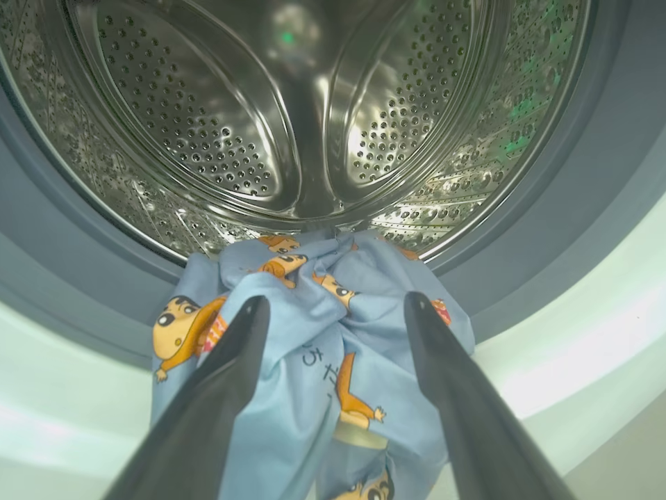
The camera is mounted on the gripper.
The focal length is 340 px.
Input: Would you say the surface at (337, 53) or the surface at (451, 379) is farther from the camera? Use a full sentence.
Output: Between the surface at (337, 53) and the surface at (451, 379), the greater distance from the camera belongs to the surface at (337, 53).
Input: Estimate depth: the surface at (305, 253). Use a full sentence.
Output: The surface at (305, 253) is at a depth of 22.1 cm.
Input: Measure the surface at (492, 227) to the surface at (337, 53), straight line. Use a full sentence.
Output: The straight-line distance between the surface at (492, 227) and the surface at (337, 53) is 29.1 cm.
